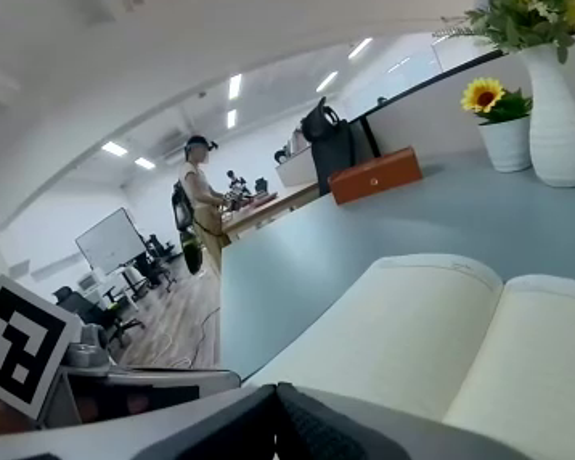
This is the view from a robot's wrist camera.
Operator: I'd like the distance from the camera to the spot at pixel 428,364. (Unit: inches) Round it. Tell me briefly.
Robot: About 5 inches.
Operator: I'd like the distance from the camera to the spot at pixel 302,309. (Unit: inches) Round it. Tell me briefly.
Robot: About 11 inches.
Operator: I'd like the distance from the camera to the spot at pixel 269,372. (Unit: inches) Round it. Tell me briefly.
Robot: About 8 inches.
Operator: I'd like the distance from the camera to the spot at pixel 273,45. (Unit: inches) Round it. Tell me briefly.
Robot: About 97 inches.
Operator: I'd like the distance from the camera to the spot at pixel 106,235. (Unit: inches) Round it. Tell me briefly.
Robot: About 132 inches.
